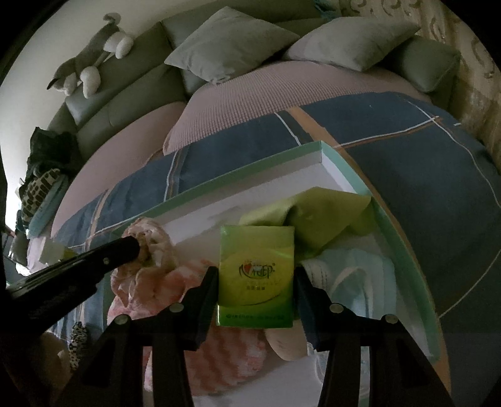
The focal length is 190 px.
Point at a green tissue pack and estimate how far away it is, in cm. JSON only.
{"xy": [257, 276], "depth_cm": 10.8}
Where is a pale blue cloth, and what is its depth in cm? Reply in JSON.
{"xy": [354, 270], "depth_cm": 10.7}
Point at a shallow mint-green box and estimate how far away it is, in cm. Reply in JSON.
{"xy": [260, 163], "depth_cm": 19.2}
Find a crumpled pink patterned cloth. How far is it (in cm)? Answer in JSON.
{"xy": [151, 238], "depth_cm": 14.1}
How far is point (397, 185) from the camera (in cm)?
15.7
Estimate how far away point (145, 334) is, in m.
0.061
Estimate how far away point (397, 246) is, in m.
0.114
